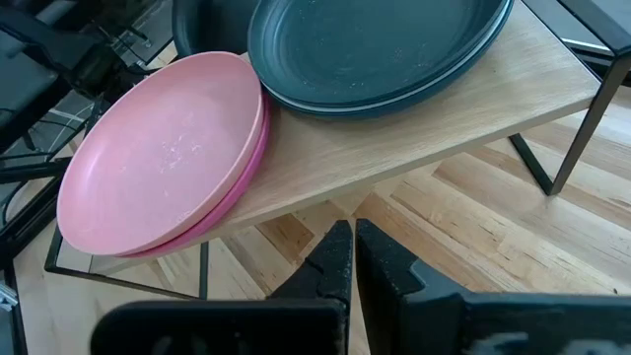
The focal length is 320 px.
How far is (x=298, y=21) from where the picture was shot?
274 millimetres

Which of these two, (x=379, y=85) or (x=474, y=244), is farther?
(x=474, y=244)

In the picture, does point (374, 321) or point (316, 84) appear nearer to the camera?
point (374, 321)

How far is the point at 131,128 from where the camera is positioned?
312 millimetres

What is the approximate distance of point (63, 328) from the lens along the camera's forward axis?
460 millimetres

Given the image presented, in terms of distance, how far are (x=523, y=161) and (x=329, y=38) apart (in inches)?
9.23

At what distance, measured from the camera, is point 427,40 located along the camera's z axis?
8.70 inches

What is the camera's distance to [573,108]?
0.19 metres

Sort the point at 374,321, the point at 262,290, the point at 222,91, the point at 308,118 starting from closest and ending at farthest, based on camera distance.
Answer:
the point at 374,321 < the point at 308,118 < the point at 222,91 < the point at 262,290

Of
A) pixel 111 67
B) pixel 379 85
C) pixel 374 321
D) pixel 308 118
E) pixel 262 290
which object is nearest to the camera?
pixel 374 321

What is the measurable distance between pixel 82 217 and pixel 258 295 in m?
0.20

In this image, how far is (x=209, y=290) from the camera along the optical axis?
1.310 feet

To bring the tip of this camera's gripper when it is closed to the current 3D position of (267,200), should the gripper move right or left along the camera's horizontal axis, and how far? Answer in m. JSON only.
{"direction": "left", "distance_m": 0.052}

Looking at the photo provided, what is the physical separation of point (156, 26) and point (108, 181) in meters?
3.45

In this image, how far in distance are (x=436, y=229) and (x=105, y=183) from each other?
1.050 ft

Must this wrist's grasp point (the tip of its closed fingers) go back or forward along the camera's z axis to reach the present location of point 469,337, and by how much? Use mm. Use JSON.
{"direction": "back", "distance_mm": 72}

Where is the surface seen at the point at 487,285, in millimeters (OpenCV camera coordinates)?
(151, 97, 291)

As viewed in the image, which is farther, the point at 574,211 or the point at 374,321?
the point at 574,211

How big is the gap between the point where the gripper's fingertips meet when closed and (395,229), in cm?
25.0

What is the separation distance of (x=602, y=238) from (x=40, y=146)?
3.482 ft

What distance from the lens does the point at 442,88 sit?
0.20 metres

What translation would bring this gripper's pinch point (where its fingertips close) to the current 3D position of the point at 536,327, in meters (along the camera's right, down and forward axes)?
(0.013, -0.002, -0.074)

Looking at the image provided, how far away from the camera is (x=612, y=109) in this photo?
1.047 ft

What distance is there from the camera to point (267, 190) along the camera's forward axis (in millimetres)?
244

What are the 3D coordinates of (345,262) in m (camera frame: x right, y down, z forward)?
(0.005, 0.019, 0.073)

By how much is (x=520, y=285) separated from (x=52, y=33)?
71.8cm

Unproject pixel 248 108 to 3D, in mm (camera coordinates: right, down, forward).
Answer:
(-62, -58, 268)
